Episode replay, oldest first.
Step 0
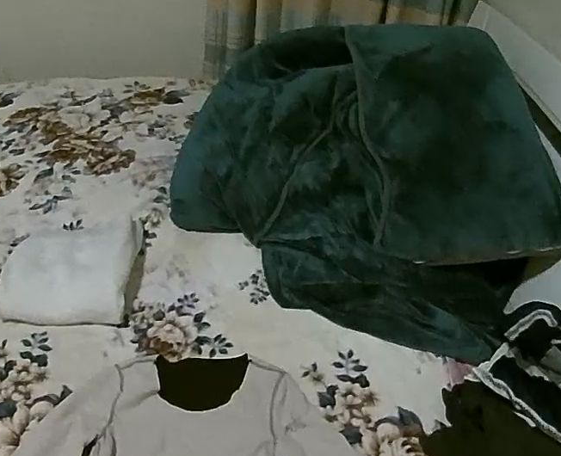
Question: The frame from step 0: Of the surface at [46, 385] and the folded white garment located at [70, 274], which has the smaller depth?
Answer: The surface at [46, 385]

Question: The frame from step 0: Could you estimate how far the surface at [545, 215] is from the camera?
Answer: Roughly 36.0 inches

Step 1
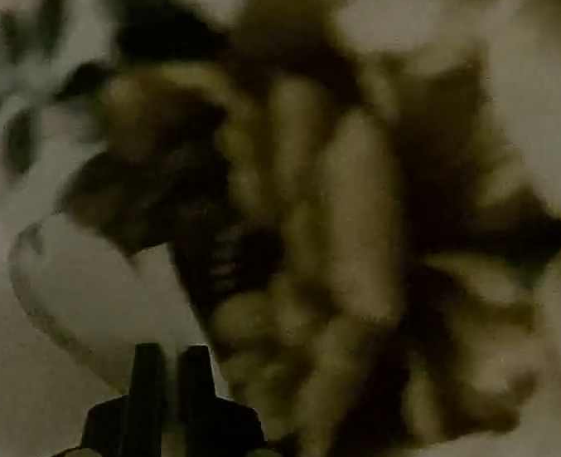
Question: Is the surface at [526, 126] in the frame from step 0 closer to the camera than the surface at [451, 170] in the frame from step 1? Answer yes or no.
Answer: No

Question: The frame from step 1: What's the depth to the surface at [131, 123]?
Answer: Roughly 6.1 inches

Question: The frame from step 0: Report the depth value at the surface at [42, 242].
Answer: Roughly 35.0 inches

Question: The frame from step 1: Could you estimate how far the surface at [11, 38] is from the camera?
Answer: Roughly 6.6 inches

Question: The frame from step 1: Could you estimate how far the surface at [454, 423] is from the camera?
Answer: Roughly 5.2 inches

